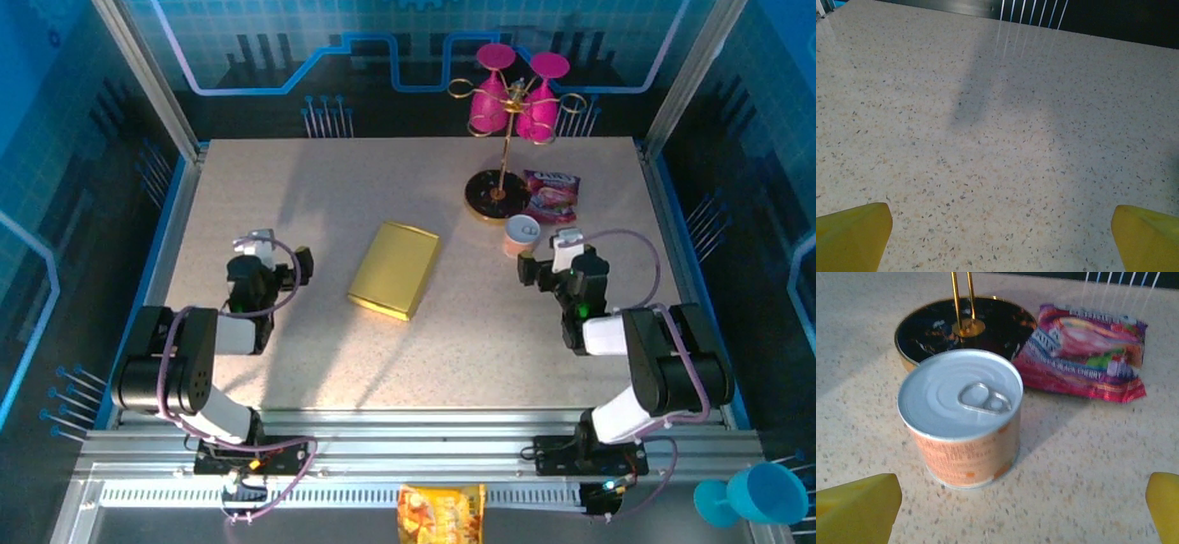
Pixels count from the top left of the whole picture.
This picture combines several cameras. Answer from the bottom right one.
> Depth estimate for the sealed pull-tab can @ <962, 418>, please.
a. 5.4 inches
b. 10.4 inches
a
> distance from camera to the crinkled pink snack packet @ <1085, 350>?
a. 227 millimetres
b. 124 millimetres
a
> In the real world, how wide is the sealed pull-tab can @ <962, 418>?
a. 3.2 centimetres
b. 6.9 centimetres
b
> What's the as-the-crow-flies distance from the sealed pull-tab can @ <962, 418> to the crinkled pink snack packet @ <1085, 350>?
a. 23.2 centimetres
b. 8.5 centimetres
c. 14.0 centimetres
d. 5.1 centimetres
c
